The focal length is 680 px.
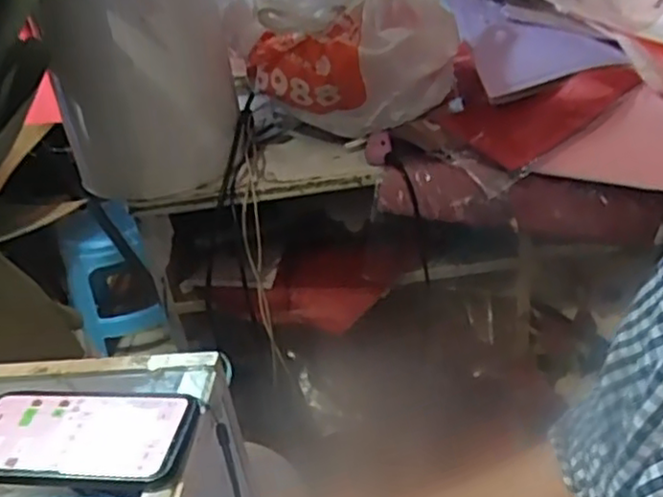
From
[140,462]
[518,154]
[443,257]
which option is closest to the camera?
[140,462]

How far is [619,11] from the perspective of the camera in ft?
3.256

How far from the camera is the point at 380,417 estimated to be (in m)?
0.988

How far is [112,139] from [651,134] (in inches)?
27.10

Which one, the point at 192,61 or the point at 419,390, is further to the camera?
the point at 419,390

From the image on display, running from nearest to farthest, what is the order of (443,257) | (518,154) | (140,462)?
(140,462)
(518,154)
(443,257)

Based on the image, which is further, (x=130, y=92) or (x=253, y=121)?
(x=253, y=121)

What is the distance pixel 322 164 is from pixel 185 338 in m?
0.340

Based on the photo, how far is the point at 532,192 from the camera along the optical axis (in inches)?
32.08

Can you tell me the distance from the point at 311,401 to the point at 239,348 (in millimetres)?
134

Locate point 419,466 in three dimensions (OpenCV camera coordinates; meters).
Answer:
(0.129, 0.323, 0.999)

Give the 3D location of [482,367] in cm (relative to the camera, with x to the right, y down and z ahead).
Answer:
(22.3, 17.6, 100.4)

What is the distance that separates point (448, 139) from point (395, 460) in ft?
1.549

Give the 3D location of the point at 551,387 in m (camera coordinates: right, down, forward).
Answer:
(0.327, 0.207, 1.013)

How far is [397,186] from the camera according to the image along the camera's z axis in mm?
834

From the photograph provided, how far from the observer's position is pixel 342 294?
2.945 ft

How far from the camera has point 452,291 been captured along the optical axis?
0.955 meters

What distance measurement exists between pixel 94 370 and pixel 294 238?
21.01 inches

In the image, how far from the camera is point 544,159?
0.819m

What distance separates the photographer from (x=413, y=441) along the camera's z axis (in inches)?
39.39

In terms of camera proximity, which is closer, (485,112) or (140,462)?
(140,462)

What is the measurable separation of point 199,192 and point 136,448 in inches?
18.81

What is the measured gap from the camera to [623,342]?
327 mm
